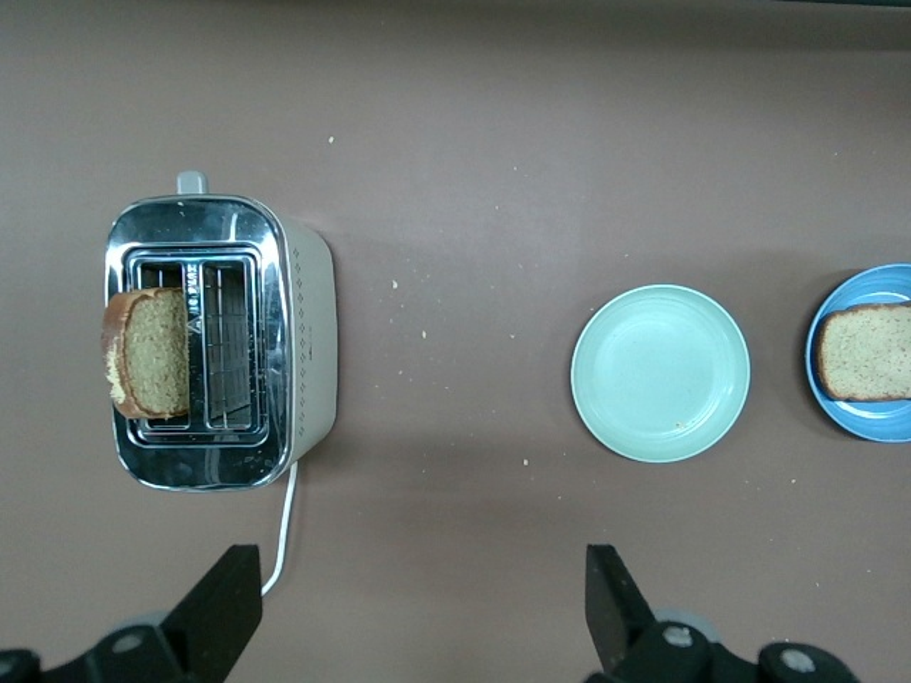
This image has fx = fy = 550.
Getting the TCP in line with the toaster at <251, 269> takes 6.3 inches left and 4.0 inches up.
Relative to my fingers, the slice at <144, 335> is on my left.
